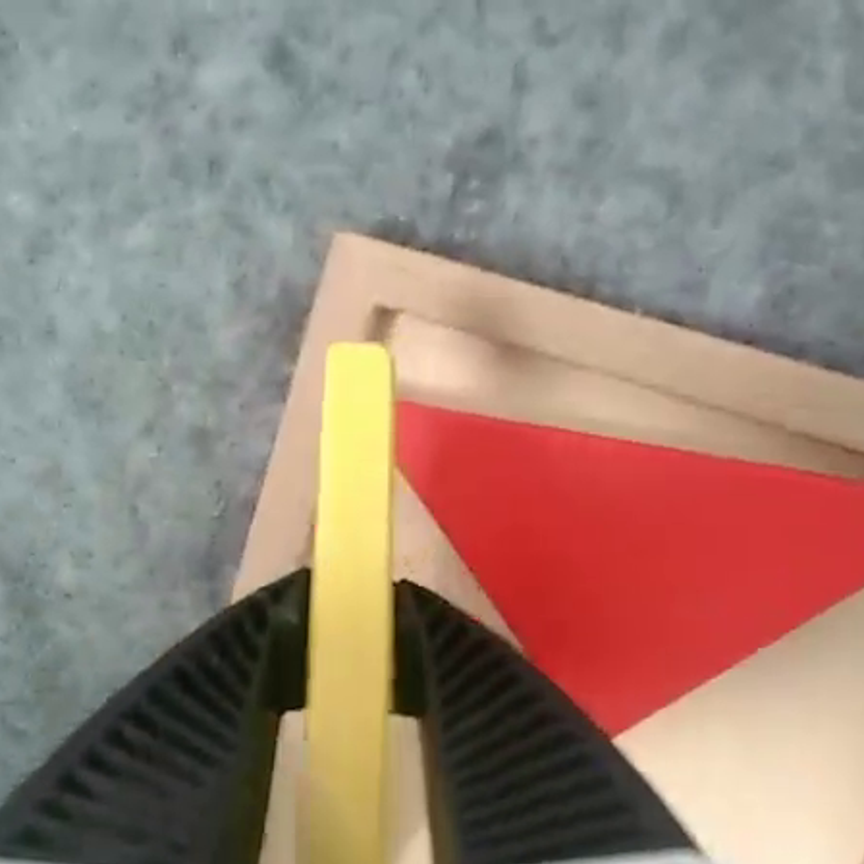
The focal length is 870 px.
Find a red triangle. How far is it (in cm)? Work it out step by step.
Pixel: (620, 560)
Edges: (645, 716), (690, 453)
Apparent span = sqrt((690 - 645)**2 + (716 - 453)**2) = 267 px
Physical span ~ 4.1 cm
Distance = focal length * physical span / apparent span = 870 * 4.1 / 267 = 13.4 cm
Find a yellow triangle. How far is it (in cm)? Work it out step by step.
Pixel: (351, 481)
Edges: (307, 633), (392, 633)
Apparent span = 392 - 307 = 85 px
Physical span ~ 1.1 cm
Distance = focal length * physical span / apparent span = 870 * 1.1 / 85 = 11.3 cm
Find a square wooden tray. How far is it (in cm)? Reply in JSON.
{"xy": [542, 319], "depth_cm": 13.4}
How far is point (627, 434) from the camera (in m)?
0.14
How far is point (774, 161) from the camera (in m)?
0.14
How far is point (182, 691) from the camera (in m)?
0.10
